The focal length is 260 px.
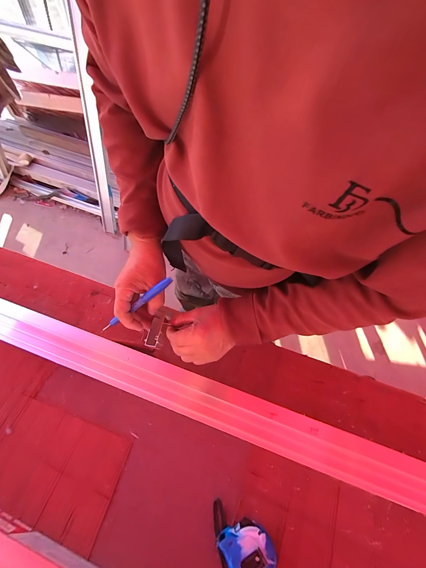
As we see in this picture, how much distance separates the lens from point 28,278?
592 mm

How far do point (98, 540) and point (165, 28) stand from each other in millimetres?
609

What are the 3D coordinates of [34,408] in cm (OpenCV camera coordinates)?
(-32.2, 22.5, 46.8)

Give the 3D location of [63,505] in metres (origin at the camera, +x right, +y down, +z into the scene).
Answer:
(-0.232, 0.344, 0.404)

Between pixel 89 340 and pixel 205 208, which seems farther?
pixel 89 340

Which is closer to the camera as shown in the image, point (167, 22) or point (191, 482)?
point (167, 22)

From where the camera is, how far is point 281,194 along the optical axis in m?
0.200

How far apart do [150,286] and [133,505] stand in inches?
13.63

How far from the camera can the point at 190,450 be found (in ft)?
1.463

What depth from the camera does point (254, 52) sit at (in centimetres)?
15.6

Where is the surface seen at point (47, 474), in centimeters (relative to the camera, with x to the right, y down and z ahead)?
(-26.7, 30.7, 42.0)

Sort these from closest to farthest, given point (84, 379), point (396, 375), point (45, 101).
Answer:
point (84, 379) < point (396, 375) < point (45, 101)

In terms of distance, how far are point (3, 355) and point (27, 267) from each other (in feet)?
0.670

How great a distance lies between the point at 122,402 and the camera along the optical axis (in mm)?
473

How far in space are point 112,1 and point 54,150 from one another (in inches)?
80.71

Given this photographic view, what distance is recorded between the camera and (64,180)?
162.9 cm

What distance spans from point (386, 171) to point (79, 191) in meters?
1.867

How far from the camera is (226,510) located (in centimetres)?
40.6

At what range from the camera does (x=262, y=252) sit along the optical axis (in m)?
0.257

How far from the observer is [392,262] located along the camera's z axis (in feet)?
0.726

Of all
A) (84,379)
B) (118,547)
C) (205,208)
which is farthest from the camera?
(84,379)

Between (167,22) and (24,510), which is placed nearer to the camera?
(167,22)

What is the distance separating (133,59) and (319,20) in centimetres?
15.2
